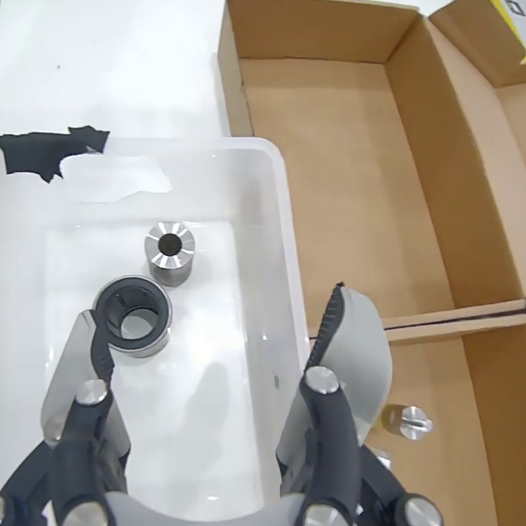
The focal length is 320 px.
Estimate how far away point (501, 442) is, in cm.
27.7
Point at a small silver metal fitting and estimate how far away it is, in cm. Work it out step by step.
Location: (405, 423)
Edge pixels: (402, 436), (412, 405)
Size in pixels = √((412 − 402)² + (436 − 405)²) = 33 px
True size ≈ 2.5 cm
Depth = focal length × true size ÷ size in pixels = 320 × 2.5 ÷ 33 = 24.2 cm
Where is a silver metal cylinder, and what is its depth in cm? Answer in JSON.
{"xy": [170, 252], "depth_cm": 24.5}
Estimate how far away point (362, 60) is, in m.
0.361
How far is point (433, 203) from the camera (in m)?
0.329
